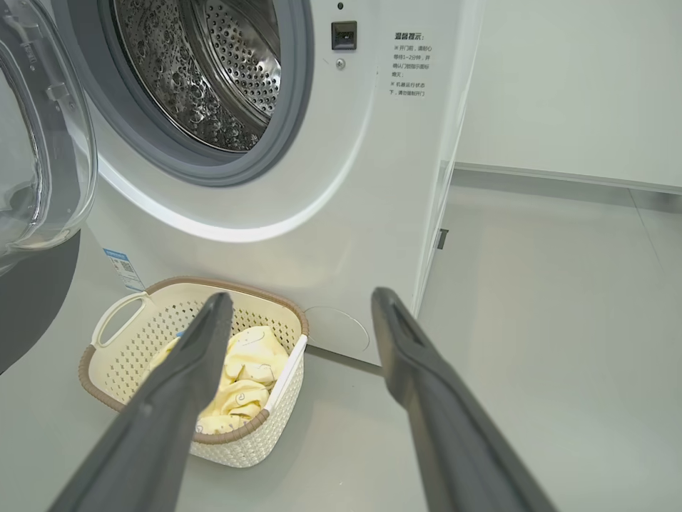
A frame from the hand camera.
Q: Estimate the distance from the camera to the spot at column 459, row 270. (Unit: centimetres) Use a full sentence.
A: The camera sees the spot at column 459, row 270 at a depth of 74.8 centimetres.
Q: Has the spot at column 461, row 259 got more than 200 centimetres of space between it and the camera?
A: No
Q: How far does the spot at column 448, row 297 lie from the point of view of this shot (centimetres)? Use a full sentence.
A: The estimated depth of the spot at column 448, row 297 from the camera is 69.4 centimetres.
